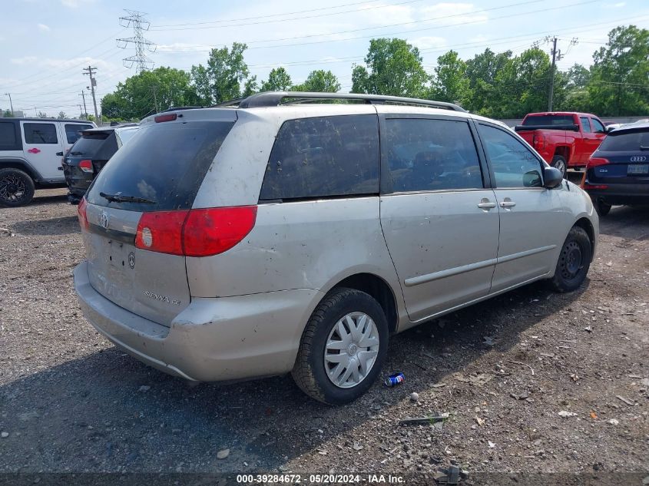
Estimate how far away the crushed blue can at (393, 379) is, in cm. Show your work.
Edges: (384, 383), (405, 377)
True size: about 14.9 cm
Size in the image = sqrt((405 - 384)^2 + (383 - 377)^2) = 22 px
Focal length: about 500 px
Depth = focal length * true size / size in the image = 500 * 14.9 / 22 = 338.6 cm
